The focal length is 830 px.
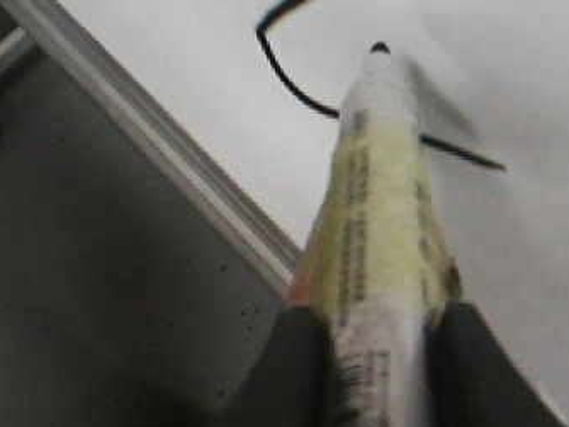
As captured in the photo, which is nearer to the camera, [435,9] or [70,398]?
[435,9]

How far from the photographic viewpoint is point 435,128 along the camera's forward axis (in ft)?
0.65

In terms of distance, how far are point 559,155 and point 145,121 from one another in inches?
6.01

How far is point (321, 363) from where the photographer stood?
101 millimetres

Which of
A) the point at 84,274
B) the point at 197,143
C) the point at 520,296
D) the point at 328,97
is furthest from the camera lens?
the point at 84,274

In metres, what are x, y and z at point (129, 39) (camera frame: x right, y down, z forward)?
(-0.050, -0.057, 0.277)

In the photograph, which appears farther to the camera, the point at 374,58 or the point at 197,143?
the point at 197,143

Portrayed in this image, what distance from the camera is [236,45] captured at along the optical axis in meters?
0.24

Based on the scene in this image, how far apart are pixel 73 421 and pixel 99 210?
287 mm

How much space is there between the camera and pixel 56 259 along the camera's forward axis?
1241 millimetres

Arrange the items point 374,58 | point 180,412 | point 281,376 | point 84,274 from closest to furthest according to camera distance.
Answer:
point 281,376 < point 374,58 < point 180,412 < point 84,274

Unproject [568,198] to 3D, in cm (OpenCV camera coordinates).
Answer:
(6.3, -0.3, 17.9)

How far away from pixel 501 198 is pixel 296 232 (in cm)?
7.7

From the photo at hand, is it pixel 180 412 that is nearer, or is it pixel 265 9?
pixel 265 9

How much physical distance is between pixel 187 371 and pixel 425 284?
1057 mm

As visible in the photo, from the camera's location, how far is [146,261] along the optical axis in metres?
1.21

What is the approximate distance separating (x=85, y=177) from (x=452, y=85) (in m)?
1.12

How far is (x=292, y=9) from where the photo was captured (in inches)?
8.57

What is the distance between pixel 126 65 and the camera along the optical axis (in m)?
0.28

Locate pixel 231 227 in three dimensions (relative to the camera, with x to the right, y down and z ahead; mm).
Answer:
(-16, 4, 268)

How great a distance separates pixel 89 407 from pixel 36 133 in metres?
0.41

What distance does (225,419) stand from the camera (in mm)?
88

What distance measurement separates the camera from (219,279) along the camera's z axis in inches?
45.97
